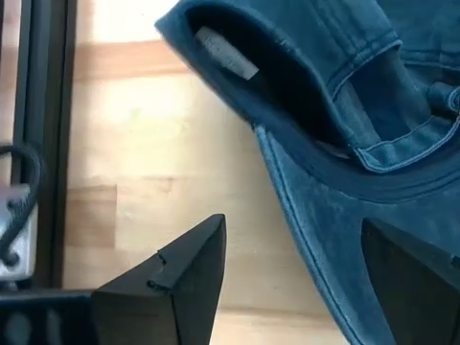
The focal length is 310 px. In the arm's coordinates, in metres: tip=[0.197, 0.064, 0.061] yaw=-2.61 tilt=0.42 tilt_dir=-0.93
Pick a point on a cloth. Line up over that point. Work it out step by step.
Cloth: at (402, 96)
Where the gripper would land: (297, 227)
Offset right in the image ≈ 0.058 m
Offset up in the image ≈ 0.065 m
Image right, in the arm's axes = (cos(yaw), sin(yaw)) = (cos(-2.61), sin(-2.61)) = (-0.862, -0.507)
Image up, in the arm's axes = (-sin(yaw), cos(yaw)) = (0.507, -0.862)
Move = offset right * image right + offset up * image up = 0.058 * (-0.862, -0.507) + 0.065 * (0.507, -0.862) = (-0.017, -0.085) m
Target = tip + move = (0.197, 0.064) + (-0.017, -0.085) = (0.180, -0.021) m
Distance to move = sqrt((-0.017)^2 + (-0.085)^2) = 0.087 m
Already lined up (within 0.02 m)? 0.087 >= 0.02, so no
